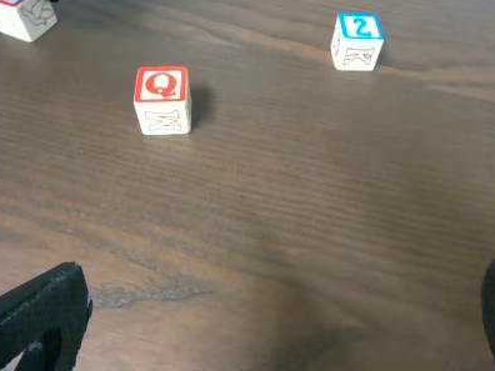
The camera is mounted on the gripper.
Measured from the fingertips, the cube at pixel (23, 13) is 28.8 cm away.
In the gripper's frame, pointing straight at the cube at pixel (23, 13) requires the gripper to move up.
